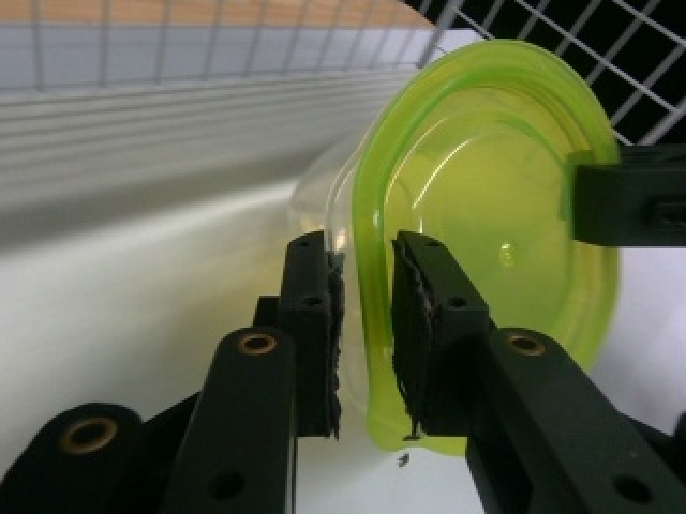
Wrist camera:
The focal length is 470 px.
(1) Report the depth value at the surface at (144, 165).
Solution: 0.183 m
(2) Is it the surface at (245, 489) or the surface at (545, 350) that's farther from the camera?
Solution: the surface at (545, 350)
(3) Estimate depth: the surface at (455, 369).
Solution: 0.076 m
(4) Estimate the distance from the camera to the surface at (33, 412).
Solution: 0.116 m
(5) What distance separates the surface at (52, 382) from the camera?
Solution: 0.122 m
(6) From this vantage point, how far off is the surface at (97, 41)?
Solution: 0.225 m
